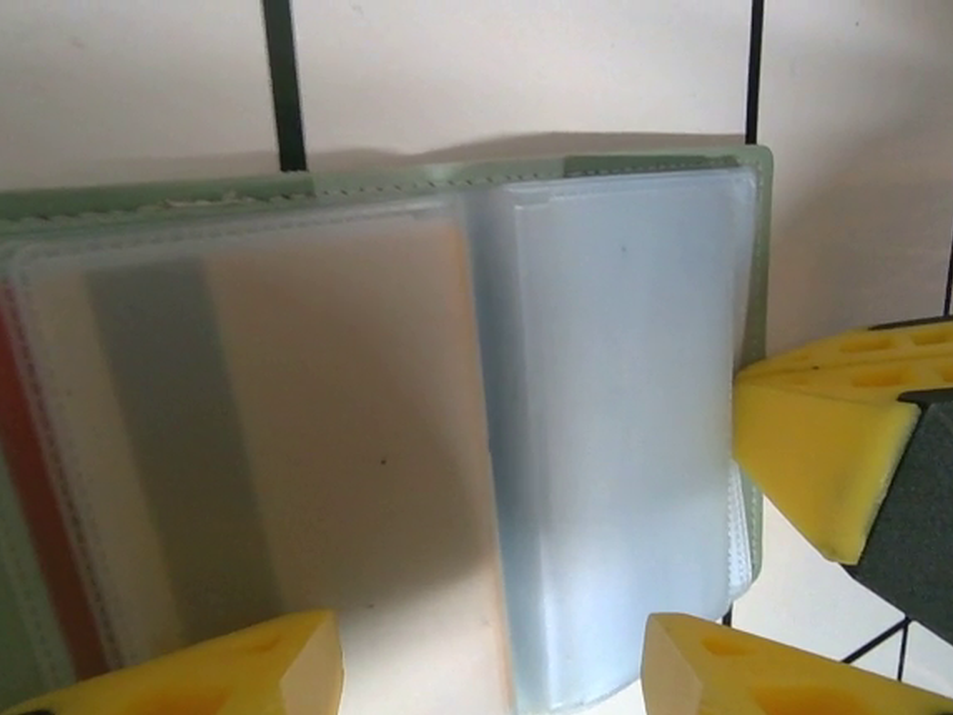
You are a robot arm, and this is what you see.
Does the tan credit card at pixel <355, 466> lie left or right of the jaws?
Left
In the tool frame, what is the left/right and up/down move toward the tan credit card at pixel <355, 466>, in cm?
2.0cm left, 2.2cm up
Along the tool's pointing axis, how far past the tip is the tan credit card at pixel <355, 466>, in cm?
Approximately 1.2cm
